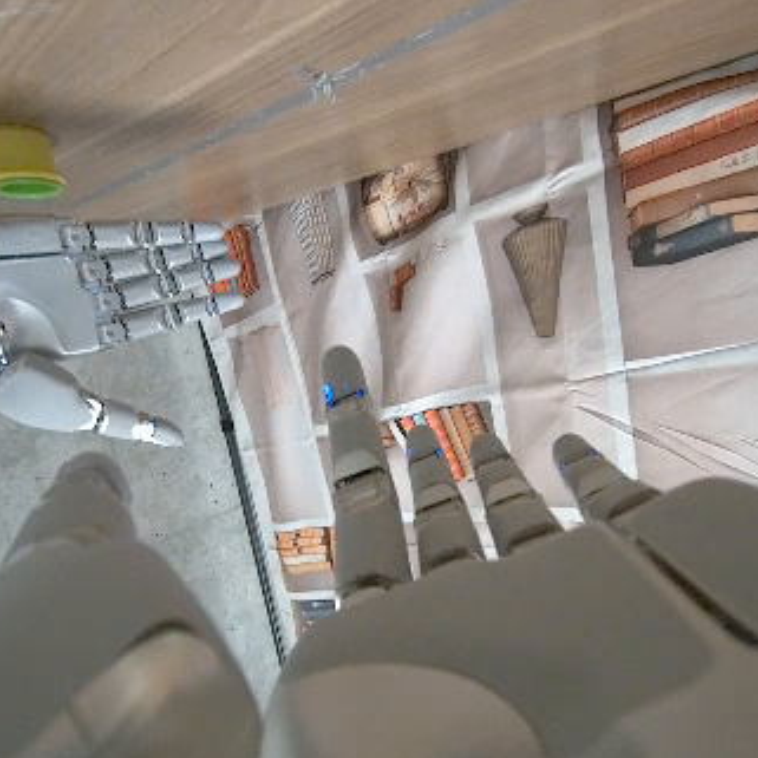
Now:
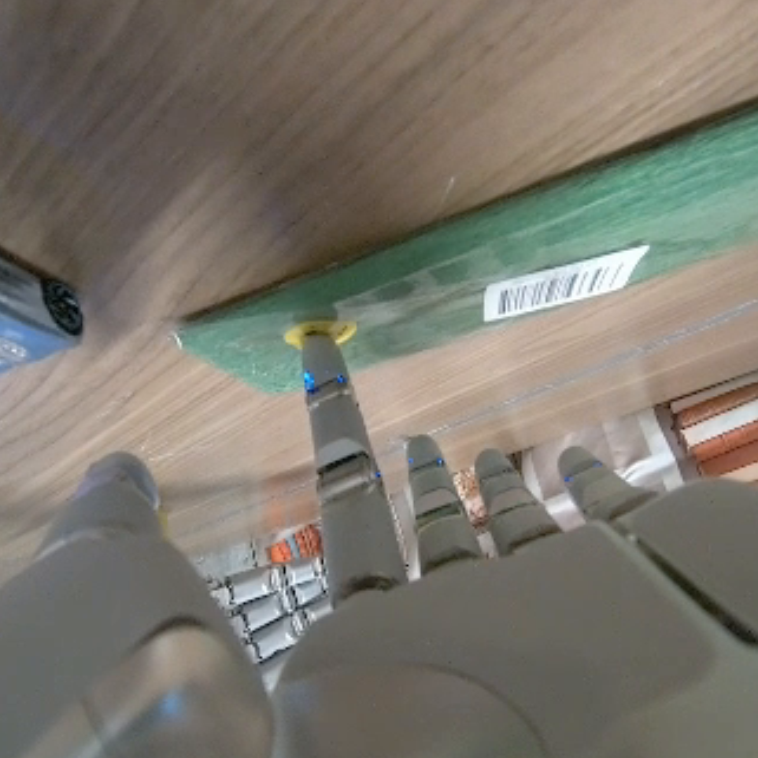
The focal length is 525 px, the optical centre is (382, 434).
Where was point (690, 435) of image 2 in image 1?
[624, 140]
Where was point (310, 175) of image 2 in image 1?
out of view
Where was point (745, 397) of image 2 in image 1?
[688, 97]
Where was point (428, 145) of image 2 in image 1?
out of view
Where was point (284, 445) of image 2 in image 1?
[163, 39]
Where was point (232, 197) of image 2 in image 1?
out of view
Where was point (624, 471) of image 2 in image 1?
[553, 177]
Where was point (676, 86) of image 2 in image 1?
out of view
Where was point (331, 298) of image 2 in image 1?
out of view
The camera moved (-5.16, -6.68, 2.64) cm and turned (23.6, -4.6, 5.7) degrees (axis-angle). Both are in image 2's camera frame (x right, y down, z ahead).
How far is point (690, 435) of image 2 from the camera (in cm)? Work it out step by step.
Same point in image 1: (624, 140)
Lens distortion: small, but non-square pixels can throw off triangulation
Estimated depth ≈ 54.6 cm
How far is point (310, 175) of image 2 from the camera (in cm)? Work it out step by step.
Same point in image 1: out of view, so can't triangulate
Estimated depth ≈ 12.6 cm
